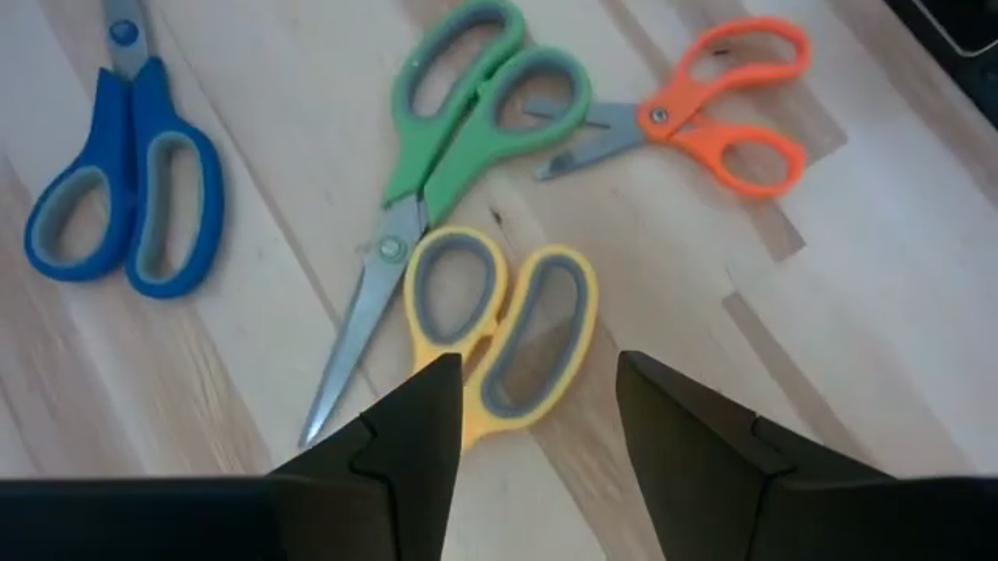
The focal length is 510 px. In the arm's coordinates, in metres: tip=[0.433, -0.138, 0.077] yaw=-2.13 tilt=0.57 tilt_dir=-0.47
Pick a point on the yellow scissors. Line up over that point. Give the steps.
Yellow scissors: pixel (499, 337)
Going straight down, the gripper lands at: (542, 385)
Offset right in the picture ≈ -0.017 m
Offset up in the picture ≈ 0.018 m
Picture right, in the arm's axes = (cos(yaw), sin(yaw)) = (cos(-2.13), sin(-2.13)) = (-0.531, -0.848)
Picture up, in the arm's axes = (-sin(yaw), cos(yaw)) = (0.848, -0.531)
Move = offset right * picture right + offset up * picture up = -0.017 * (-0.531, -0.848) + 0.018 * (0.848, -0.531) = (0.024, 0.005) m
Goal = tip + move = (0.433, -0.138) + (0.024, 0.005) = (0.457, -0.133) m
Distance to move = sqrt(0.024^2 + 0.005^2) = 0.025 m
Lined up to begin with (within 0.02 m)? 0.025 >= 0.02, so no
